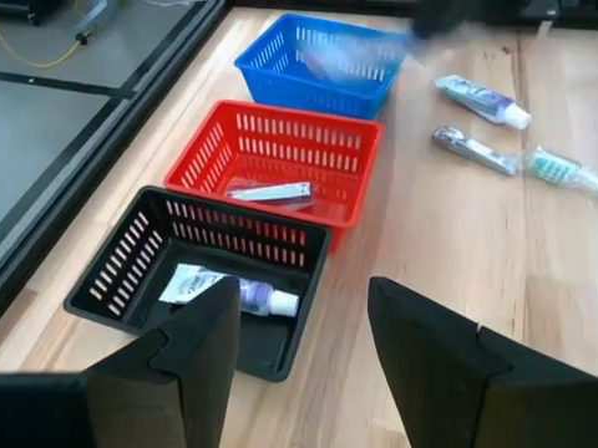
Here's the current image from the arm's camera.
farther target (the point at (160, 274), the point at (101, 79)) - The point at (101, 79).
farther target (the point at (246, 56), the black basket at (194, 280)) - The point at (246, 56).
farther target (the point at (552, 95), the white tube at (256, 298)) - The point at (552, 95).
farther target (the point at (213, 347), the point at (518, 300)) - The point at (518, 300).
